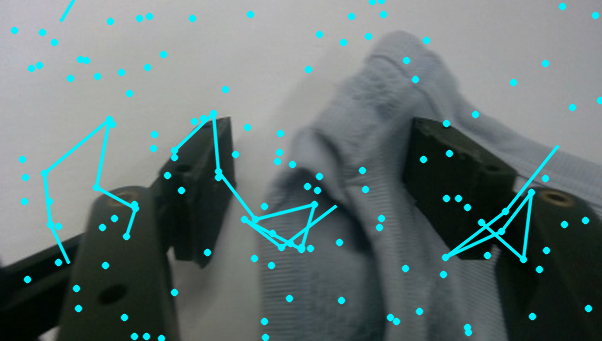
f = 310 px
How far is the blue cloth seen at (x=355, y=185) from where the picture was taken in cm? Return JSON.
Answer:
{"answer_cm": 9.6}
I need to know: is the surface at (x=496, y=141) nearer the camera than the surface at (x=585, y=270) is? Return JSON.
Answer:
{"answer": false}
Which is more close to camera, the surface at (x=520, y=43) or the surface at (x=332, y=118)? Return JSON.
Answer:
{"answer": "surface at (x=332, y=118)"}
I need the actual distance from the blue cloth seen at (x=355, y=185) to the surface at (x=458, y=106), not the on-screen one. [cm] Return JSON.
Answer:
{"answer_cm": 6.0}
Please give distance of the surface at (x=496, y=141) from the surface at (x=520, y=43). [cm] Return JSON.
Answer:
{"answer_cm": 8.0}
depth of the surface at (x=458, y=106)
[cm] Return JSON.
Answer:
{"answer_cm": 12.1}
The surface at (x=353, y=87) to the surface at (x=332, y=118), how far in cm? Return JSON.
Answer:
{"answer_cm": 1.3}
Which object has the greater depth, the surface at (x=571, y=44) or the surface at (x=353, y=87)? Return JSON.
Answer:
{"answer": "surface at (x=571, y=44)"}
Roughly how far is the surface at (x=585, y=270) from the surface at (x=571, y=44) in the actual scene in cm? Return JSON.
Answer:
{"answer_cm": 18.2}
